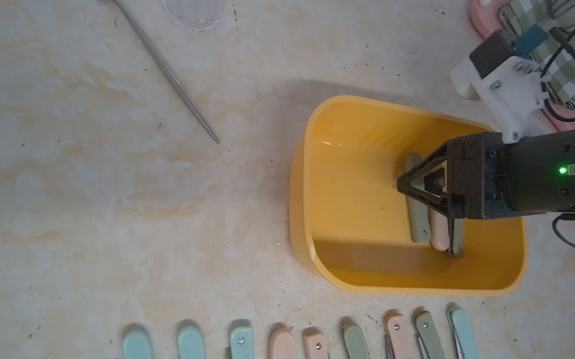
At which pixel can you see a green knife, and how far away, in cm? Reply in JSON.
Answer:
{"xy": [419, 225], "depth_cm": 34.2}

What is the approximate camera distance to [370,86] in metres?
0.376

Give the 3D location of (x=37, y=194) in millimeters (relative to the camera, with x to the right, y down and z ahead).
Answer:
(-212, 12, 212)

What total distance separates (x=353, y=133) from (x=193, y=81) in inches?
6.81

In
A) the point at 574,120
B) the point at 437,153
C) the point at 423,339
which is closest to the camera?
the point at 437,153

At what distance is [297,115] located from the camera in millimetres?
327

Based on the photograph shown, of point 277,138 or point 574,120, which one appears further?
point 574,120

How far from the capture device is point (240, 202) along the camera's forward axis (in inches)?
11.01

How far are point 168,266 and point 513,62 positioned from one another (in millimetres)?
323

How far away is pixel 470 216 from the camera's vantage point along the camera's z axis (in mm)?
247

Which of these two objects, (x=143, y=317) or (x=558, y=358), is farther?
(x=558, y=358)

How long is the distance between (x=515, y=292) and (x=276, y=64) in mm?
395

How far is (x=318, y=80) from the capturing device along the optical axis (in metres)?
0.349

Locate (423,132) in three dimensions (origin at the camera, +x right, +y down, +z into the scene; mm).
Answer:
(140, -45, 330)

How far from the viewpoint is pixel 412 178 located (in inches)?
12.56

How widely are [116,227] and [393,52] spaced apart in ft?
1.263

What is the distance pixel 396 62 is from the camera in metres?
0.402

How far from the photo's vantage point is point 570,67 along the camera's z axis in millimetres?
505
